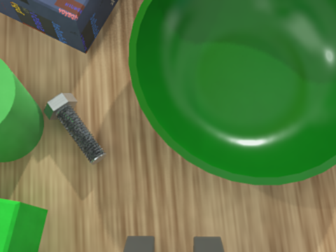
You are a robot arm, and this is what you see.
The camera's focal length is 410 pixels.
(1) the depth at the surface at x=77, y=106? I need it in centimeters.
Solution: It's roughly 18.5 centimeters from the lens.
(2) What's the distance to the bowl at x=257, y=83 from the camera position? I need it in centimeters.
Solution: It's 19.0 centimeters away.
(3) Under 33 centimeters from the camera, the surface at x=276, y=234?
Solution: yes
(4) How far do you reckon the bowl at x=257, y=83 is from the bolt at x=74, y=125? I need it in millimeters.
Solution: Straight line: 85 millimeters.
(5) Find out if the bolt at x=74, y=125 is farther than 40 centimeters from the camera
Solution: no
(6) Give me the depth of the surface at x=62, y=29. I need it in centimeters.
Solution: Close to 17.8 centimeters.
